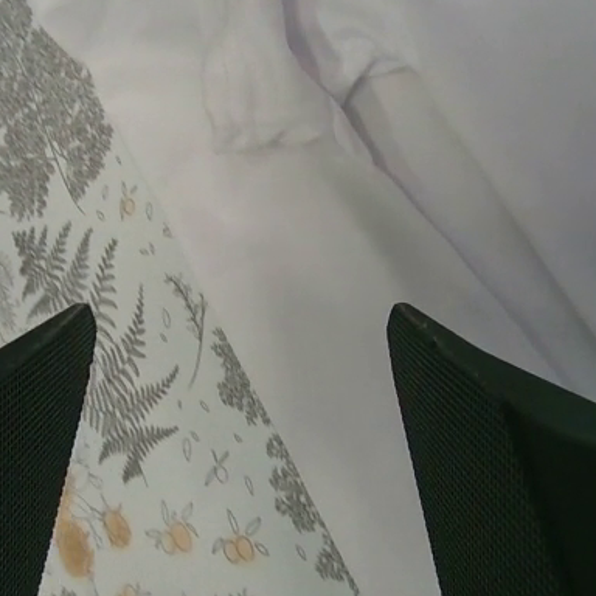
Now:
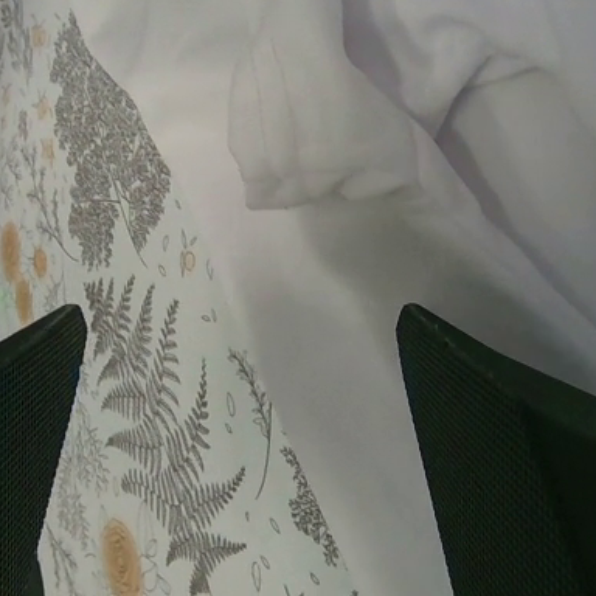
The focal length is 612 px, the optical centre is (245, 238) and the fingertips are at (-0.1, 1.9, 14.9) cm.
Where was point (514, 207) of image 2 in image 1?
[391, 157]
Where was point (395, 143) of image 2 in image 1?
[322, 108]
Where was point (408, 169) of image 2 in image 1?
[327, 128]
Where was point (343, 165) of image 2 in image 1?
[284, 121]
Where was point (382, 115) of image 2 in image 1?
[314, 90]
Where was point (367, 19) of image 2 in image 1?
[295, 26]
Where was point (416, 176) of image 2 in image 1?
[332, 132]
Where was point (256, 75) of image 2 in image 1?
[224, 55]
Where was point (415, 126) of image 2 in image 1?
[331, 100]
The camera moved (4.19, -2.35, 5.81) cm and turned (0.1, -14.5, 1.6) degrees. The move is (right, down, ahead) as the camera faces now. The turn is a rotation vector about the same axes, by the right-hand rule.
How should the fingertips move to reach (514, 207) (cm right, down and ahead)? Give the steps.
In image 1: (391, 157)
Lens distortion: small
Corrected for the turn = (391, 157) rotated by (-0.1, 14.5, -1.6) degrees = (567, 143)
Disparity in y = 143 − 207 = -64 px
Pixels from centre = 143 − 238 = -95 px
Depth = (focal length × move down − pixels from centre × move ahead) ÷ disparity = (612 × (-2.35) − (-95) × 5.81) ÷ (-64) = (-1438.2 − (-551.95)) ÷ (-64) = -886.25 ÷ (-64) = 13.8 cm
Right of the camera = (x − centre x) × depth ÷ focal length = (514 − 245) × 13.8 ÷ 612 = 6.1 cm
Down from the camera = (y − centre y) × depth ÷ focal length = (207 − 238) × 13.8 ÷ 612 = -0.7 cm
Offset = (right, down, depth) − fingertips = (6.1, -0.7, 13.8) − (-0.1, 1.9, 14.9) = (6.2, -2.6, -1.1) cm
Between the fingers? no
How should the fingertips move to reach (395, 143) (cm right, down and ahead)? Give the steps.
In image 1: (322, 108)
Lens distortion: small
Corrected for the turn = (322, 108) rotated by (-0.1, 14.5, -1.6) degrees = (484, 96)
Disparity in x = 484 − 395 = 89 px
Pixels from centre = 484 − 245 = 239 px
Depth = (focal length × move right − pixels from centre × move ahead) ÷ disparity = (612 × 4.19 − 239 × 5.81) ÷ 89 = (2564.28 − 1388.59) ÷ 89 = 1175.69 ÷ 89 = 13.2 cm
Right of the camera = (x − centre x) × depth ÷ focal length = (395 − 245) × 13.2 ÷ 612 = 3.2 cm
Down from the camera = (y − centre y) × depth ÷ focal length = (143 − 238) × 13.2 ÷ 612 = -2.0 cm
Offset = (right, down, depth) − fingertips = (3.2, -2.0, 13.2) − (-0.1, 1.9, 14.9) = (3.3, -3.9, -1.7) cm
Between the fingers? no
